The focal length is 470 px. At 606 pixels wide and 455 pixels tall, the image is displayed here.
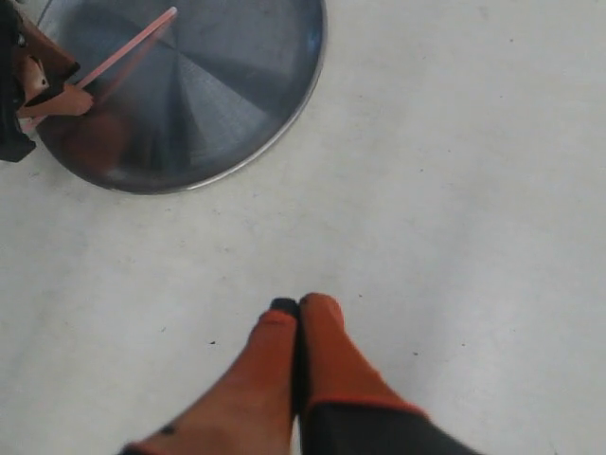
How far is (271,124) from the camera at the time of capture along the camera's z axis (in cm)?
36.4

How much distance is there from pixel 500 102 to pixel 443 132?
0.045 m

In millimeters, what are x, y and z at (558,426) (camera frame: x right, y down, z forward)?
(152, 129, 279)

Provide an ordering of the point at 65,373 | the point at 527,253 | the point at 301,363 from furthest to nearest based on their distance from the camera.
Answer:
the point at 65,373
the point at 527,253
the point at 301,363

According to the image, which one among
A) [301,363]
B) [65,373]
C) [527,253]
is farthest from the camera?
[65,373]

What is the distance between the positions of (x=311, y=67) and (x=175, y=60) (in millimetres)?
123

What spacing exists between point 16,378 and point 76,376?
51mm

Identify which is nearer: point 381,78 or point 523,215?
point 523,215

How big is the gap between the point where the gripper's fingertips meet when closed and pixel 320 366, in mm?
37

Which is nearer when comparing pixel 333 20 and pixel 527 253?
pixel 527 253

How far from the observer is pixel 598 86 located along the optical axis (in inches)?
12.92

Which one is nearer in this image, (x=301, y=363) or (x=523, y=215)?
(x=301, y=363)

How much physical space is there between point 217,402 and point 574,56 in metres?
0.365

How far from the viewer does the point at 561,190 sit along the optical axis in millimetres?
315

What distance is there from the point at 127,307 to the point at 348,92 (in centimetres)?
23.6

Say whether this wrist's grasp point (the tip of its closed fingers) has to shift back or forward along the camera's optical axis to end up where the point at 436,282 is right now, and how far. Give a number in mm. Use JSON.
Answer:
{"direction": "forward", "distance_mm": 194}

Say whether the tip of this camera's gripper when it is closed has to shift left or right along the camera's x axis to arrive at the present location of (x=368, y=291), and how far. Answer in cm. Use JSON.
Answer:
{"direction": "right", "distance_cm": 4.7}

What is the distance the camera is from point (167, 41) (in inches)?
16.21

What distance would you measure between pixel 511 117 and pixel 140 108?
294 millimetres

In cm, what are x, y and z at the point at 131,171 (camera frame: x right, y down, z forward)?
(-13.8, -3.0, 38.0)

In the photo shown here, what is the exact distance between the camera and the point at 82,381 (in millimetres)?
345

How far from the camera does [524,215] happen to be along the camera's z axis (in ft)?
1.033

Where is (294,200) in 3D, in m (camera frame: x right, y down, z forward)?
(-0.005, -0.006, 0.349)

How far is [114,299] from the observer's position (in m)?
0.358

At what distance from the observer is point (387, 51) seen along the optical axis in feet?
1.207

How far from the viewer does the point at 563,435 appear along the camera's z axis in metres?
0.277

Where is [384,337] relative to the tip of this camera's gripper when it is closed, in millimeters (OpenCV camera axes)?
(56, 54, 191)
